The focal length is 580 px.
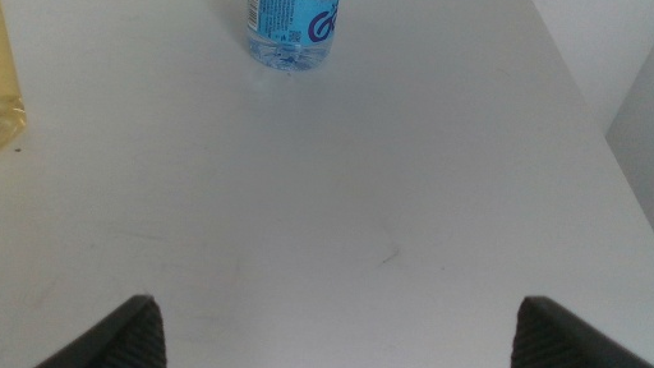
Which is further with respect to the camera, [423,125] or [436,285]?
[423,125]

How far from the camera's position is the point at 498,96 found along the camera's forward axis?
1.485 ft

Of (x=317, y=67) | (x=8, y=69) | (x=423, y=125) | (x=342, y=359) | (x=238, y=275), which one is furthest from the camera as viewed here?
(x=317, y=67)

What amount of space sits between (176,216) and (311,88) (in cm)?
16.5

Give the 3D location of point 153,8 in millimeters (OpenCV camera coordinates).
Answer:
(-147, -149, 487)

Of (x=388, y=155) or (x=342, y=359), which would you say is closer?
(x=342, y=359)

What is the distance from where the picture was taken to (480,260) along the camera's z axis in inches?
12.19

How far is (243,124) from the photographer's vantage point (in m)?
0.37

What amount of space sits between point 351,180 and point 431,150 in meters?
0.07

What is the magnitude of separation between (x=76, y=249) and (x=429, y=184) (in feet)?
0.66

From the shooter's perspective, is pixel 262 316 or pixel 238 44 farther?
pixel 238 44

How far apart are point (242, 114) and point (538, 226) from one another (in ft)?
0.65

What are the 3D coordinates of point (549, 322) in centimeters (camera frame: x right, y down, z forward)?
(3.9, 2.4, 10.3)

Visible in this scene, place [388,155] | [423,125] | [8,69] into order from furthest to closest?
[423,125] > [388,155] > [8,69]

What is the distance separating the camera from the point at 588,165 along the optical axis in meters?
0.40

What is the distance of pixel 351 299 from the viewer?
0.901 feet

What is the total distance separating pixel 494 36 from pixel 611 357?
0.49 meters

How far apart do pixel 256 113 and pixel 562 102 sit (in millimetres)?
241

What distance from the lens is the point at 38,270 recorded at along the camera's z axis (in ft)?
0.85

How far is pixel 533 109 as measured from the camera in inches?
17.49

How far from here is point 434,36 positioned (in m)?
0.52

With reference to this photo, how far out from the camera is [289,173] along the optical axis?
1.118 feet

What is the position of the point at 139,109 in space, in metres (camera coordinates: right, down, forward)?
(-0.121, -0.048, 0.369)
